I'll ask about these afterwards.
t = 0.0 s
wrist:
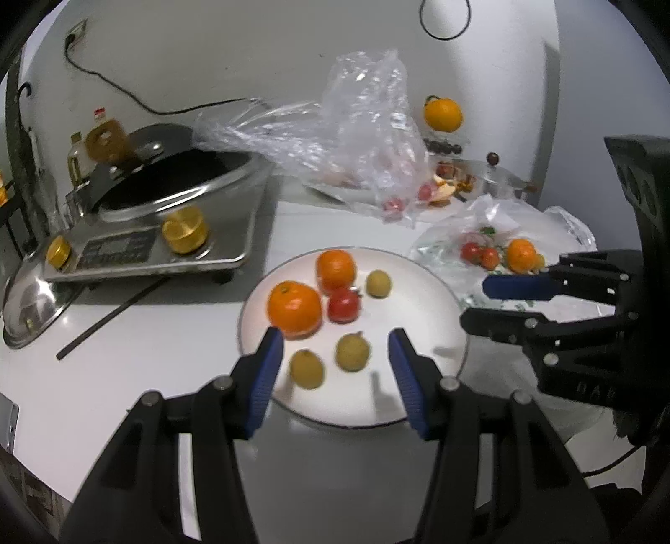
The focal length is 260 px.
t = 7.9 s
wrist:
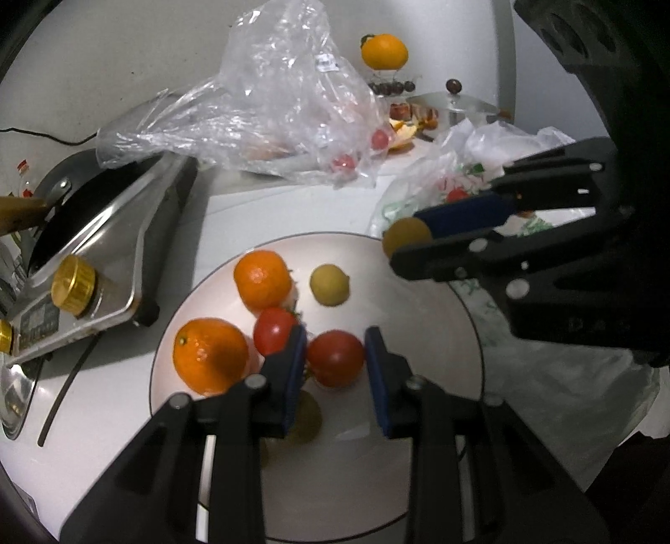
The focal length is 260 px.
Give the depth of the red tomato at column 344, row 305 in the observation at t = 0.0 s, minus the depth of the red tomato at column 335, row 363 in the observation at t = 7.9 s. 9.4 centimeters
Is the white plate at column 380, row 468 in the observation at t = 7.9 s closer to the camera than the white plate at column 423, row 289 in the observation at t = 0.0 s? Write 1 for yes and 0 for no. 1
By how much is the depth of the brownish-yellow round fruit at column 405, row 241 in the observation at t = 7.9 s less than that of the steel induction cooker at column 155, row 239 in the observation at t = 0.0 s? 8.4 centimeters
